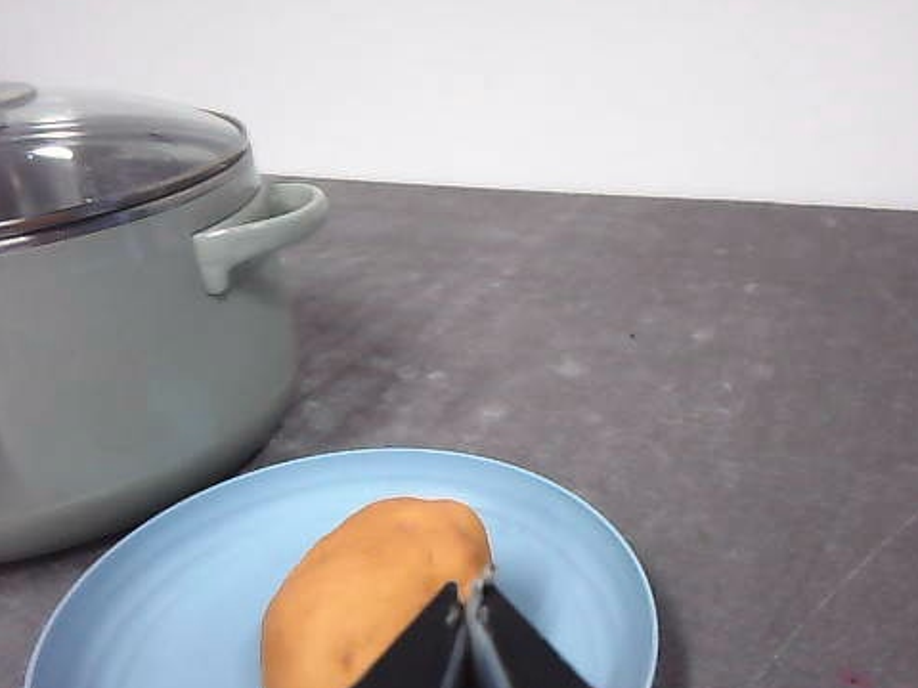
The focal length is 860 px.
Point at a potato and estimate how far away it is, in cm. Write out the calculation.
Pixel: (360, 595)
Endpoints: (262, 671), (470, 508)
Apparent size = sqrt((470 - 262)^2 + (671 - 508)^2) = 264 px
True size: about 8.1 cm
Distance = focal length * true size / apparent size = 860 * 8.1 / 264 = 26.4 cm
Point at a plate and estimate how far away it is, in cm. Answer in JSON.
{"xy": [188, 635], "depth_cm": 30.6}
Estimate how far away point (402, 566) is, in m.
0.250
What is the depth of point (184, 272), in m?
0.329
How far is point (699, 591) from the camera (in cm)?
32.2
